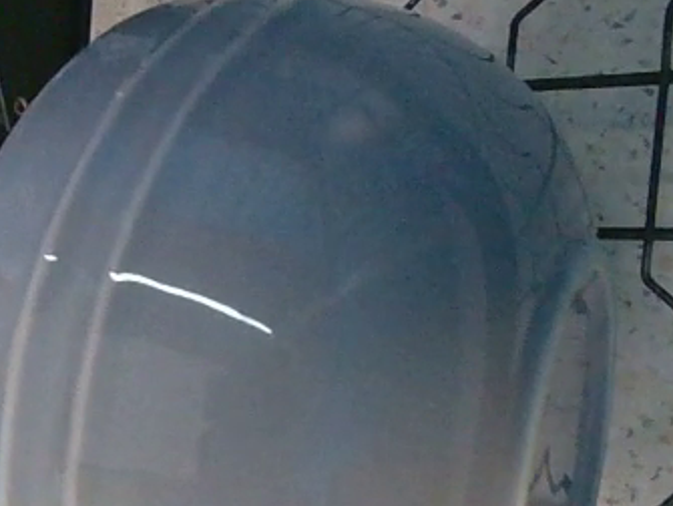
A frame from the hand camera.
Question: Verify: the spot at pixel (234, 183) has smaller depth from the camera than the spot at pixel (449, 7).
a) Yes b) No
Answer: a)

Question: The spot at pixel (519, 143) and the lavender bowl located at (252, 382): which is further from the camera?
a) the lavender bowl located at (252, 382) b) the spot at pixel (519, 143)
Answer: b)

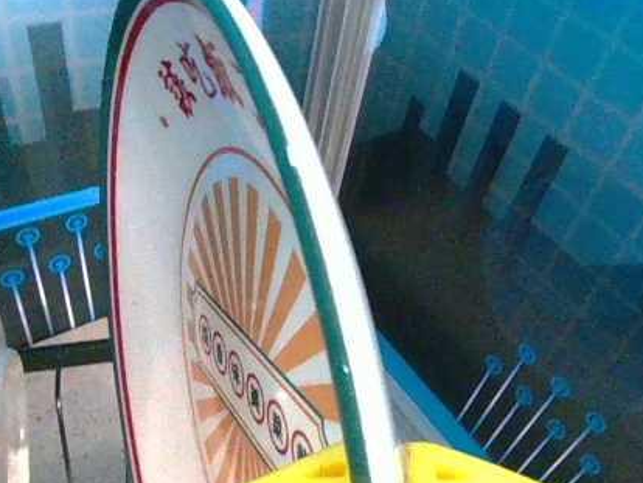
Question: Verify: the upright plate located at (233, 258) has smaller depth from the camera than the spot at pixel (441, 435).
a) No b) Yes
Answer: b)

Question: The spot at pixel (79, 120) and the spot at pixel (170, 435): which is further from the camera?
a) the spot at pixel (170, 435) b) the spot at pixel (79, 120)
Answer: b)

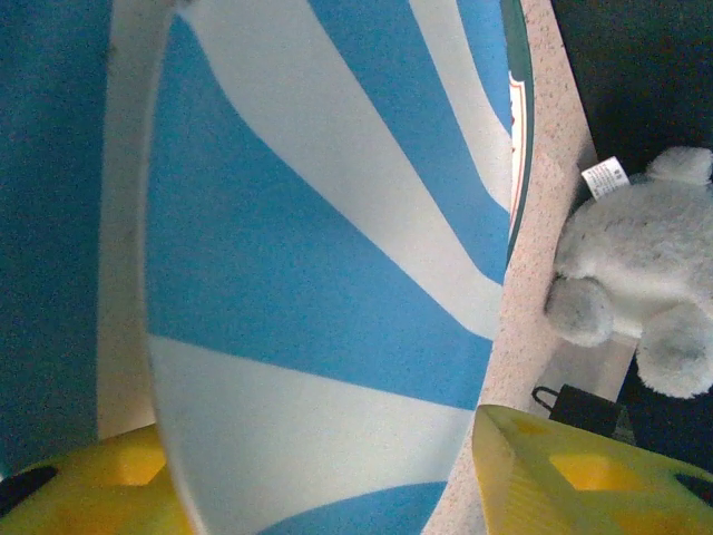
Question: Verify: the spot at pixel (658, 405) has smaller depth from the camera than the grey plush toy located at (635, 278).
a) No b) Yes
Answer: a)

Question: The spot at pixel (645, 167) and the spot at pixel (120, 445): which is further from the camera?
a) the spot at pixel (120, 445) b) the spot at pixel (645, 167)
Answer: b)

